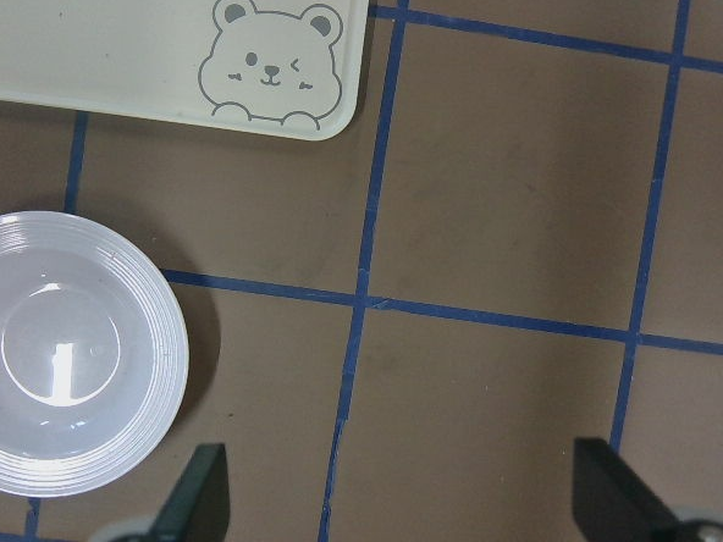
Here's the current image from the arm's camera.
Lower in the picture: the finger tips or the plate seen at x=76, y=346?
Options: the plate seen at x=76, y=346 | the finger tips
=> the finger tips
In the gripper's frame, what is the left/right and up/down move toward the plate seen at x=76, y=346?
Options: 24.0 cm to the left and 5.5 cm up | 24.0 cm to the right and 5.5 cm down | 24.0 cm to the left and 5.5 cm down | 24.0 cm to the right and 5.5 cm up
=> 24.0 cm to the left and 5.5 cm down
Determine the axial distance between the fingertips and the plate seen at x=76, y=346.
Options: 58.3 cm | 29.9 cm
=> 29.9 cm
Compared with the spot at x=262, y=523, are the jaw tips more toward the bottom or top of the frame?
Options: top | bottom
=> top
